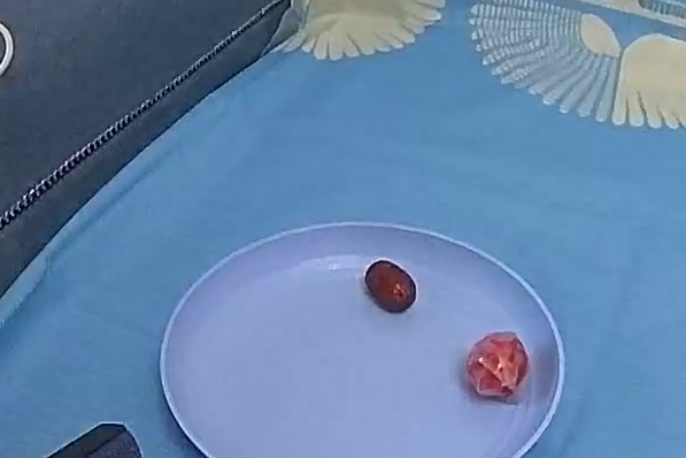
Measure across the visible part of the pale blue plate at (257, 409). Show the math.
Physical size ≈ 19.5 cm
Edge pixels: (160, 369), (563, 369)
Apparent size = 563 - 160 = 403 px
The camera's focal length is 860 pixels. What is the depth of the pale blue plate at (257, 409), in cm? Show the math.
Depth = focal length × physical size / apparent size = 860 × 19.5 / 403 = 41.6 cm
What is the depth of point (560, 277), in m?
0.500
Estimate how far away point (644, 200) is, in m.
0.563
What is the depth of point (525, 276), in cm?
50.2
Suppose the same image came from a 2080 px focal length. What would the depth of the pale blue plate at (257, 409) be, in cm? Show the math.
Depth = focal length × physical size / apparent size = 2080 × 19.5 / 403 = 100.6 cm
